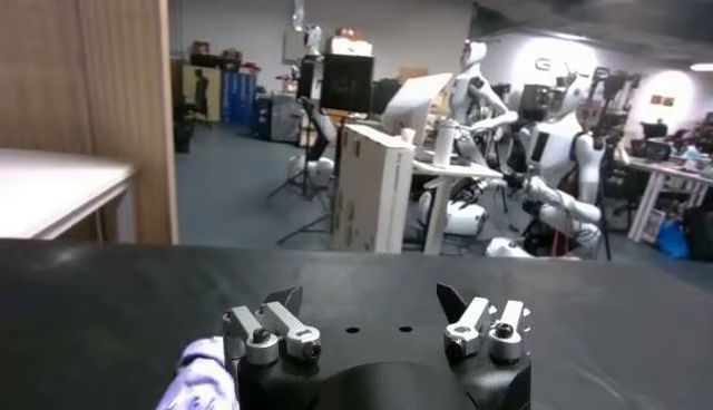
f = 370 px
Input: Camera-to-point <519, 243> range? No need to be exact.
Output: 7 feet
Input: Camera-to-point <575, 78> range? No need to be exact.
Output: 6 feet
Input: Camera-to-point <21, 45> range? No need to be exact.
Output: 4 feet
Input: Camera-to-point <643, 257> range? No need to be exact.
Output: 10 feet
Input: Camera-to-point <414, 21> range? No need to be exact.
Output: 22 feet
